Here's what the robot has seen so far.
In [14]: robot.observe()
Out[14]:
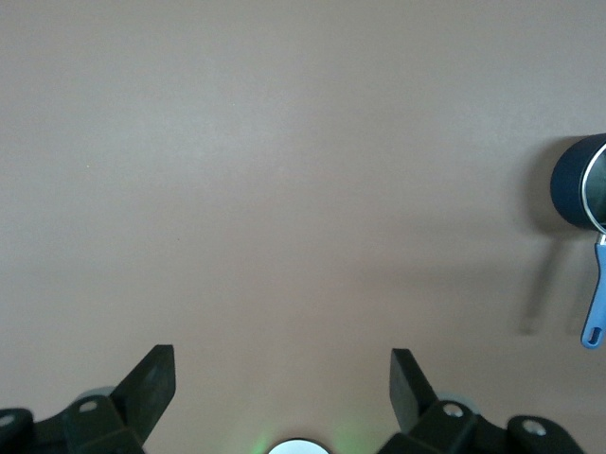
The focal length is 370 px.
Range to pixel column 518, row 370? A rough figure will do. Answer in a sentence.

The depth is 68 centimeters.

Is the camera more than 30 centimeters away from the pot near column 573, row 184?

Yes.

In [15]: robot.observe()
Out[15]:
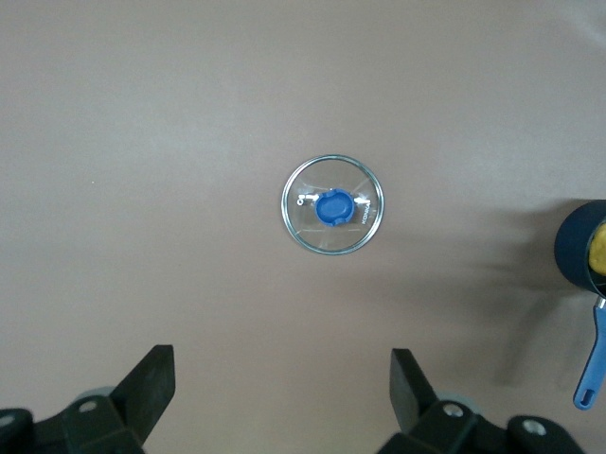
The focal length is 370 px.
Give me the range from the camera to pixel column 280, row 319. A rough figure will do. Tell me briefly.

Looks like 66 centimeters.

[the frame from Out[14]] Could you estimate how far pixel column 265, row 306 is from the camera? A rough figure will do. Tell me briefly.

Approximately 68 centimeters.

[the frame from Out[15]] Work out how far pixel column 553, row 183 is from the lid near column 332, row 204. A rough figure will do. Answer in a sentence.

My estimate is 39 centimeters.

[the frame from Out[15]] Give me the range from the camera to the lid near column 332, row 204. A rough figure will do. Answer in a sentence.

Its depth is about 58 centimeters.

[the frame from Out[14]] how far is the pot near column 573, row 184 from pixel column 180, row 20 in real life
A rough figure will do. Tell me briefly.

Roughly 68 centimeters in a straight line.

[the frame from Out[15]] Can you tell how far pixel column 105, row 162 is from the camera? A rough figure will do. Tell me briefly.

Roughly 63 centimeters.

